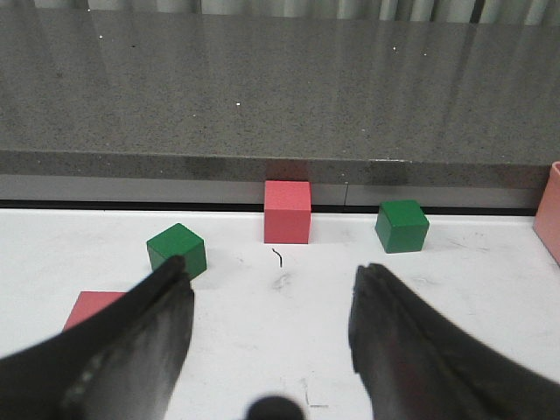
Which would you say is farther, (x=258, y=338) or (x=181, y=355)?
(x=258, y=338)

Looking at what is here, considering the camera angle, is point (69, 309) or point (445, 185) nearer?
point (69, 309)

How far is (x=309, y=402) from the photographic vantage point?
40.5cm

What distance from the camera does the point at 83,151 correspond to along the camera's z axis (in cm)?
55.9

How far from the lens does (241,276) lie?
1.718ft

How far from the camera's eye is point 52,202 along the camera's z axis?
622 mm

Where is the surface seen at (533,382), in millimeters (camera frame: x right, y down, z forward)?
(39, 30, 67)

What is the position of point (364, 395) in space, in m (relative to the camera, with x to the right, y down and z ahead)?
(0.080, 0.195, 0.412)

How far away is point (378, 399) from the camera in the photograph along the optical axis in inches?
3.96

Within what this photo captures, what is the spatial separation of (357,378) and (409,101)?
0.453 meters

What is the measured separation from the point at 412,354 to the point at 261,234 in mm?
502

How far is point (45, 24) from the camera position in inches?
37.46

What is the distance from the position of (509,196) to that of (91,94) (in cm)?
65.1

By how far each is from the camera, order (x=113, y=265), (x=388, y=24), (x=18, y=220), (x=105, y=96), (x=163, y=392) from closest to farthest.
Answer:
(x=163, y=392) < (x=113, y=265) < (x=18, y=220) < (x=105, y=96) < (x=388, y=24)

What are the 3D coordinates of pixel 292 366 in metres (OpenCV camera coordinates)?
(0.012, 0.177, 0.434)

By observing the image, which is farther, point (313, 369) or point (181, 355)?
point (313, 369)

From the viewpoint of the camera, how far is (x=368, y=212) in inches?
24.78

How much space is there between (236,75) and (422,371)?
0.736m

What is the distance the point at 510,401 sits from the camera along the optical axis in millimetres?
62

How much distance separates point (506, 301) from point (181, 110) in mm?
508

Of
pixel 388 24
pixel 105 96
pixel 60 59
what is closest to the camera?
pixel 105 96

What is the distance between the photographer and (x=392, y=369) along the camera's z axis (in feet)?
0.305

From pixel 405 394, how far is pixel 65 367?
0.208 ft
